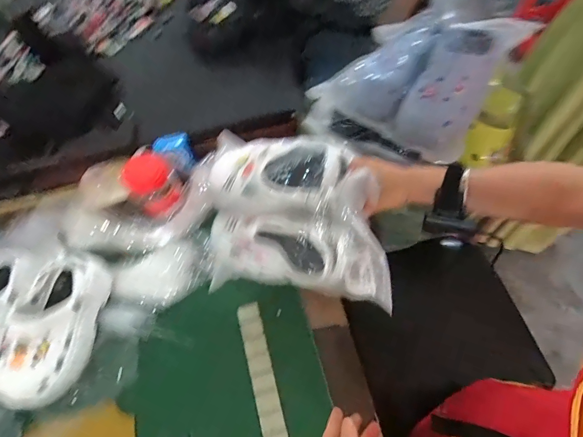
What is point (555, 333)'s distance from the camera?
4.317ft

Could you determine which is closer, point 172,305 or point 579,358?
point 172,305

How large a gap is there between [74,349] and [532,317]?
1547 mm

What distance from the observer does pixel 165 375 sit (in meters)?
0.632

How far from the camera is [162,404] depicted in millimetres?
614

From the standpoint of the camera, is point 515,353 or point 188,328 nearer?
point 188,328

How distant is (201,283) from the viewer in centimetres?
69.0

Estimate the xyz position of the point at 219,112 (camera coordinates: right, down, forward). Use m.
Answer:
(-0.226, -0.336, 1.089)

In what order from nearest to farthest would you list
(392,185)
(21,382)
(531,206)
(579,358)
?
(531,206)
(392,185)
(21,382)
(579,358)

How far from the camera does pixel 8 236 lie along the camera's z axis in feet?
2.494

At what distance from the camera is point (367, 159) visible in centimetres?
49.3

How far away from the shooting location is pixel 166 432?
1.966ft

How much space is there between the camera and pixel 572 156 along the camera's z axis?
3.296 feet

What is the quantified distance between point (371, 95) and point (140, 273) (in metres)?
0.577

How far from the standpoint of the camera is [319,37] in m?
1.148

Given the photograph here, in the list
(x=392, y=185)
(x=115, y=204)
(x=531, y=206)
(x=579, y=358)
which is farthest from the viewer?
(x=579, y=358)

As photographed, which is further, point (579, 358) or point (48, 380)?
point (579, 358)

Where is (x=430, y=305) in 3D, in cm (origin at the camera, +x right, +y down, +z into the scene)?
(38.6, 24.2, 94.0)

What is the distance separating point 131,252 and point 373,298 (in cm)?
52.9

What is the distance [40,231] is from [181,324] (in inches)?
15.60

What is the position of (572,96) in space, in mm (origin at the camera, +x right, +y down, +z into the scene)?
(731, -317, 879)

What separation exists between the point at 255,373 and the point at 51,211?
0.593 meters

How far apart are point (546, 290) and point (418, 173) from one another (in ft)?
4.047
